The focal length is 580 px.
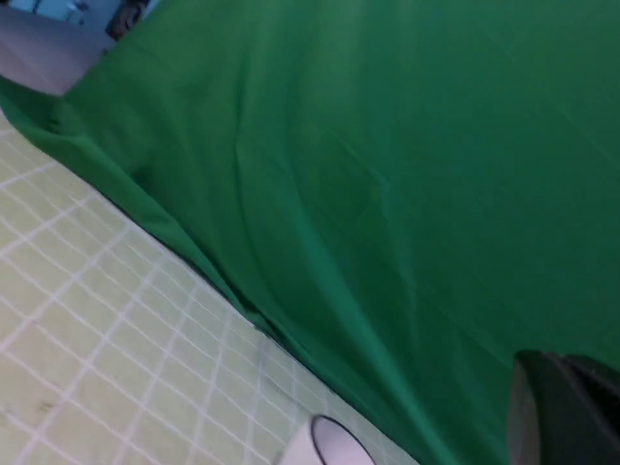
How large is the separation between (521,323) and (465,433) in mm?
160

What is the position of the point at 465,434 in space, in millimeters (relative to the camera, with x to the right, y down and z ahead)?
(196, 256, 726)

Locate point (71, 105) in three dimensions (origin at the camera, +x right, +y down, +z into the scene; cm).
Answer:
(-24.7, -13.2, 62.5)

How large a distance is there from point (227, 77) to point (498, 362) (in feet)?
1.506

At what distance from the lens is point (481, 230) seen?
65.8cm

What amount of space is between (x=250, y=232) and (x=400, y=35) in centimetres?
26.3

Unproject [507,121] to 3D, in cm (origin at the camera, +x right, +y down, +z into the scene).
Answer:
(21.4, -12.0, 62.5)

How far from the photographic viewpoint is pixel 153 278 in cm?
56.4

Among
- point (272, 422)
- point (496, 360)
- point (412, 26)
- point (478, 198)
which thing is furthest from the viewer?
point (496, 360)

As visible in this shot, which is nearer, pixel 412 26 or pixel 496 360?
pixel 412 26

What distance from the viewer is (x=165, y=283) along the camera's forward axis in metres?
0.576

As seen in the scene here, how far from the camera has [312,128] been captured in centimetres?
63.1

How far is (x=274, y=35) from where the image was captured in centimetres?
61.0

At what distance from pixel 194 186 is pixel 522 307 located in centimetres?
40.5

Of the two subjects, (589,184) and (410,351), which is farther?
(410,351)

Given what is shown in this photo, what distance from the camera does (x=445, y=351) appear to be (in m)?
0.700

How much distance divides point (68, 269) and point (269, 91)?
0.279 metres

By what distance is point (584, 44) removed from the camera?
59.9cm

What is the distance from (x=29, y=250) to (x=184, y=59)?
0.888 feet

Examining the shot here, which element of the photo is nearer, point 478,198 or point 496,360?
point 478,198

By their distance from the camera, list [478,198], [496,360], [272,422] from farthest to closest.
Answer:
[496,360], [478,198], [272,422]

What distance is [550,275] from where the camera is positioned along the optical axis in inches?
26.41

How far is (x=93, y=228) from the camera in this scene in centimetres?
55.0
